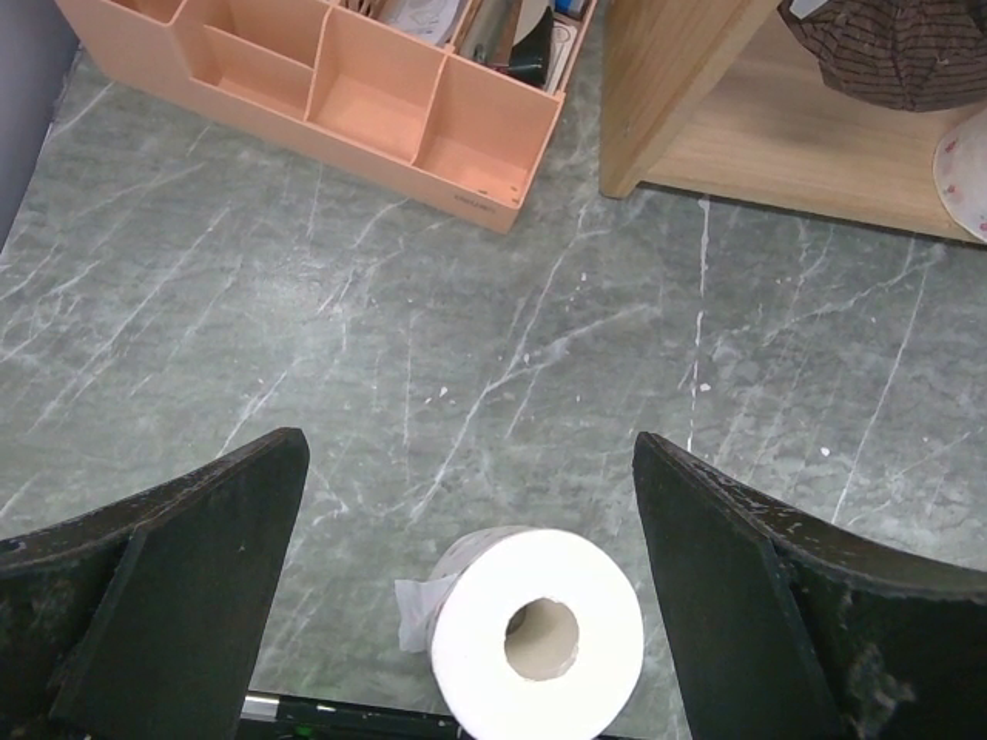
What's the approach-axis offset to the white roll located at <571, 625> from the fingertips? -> 2.0 centimetres
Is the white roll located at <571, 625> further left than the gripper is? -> No
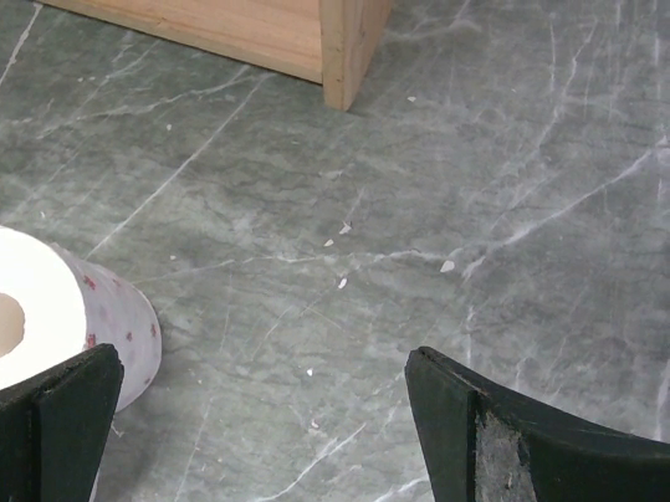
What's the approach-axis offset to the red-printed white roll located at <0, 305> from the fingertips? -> 7.6 centimetres
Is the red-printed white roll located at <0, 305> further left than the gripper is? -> Yes
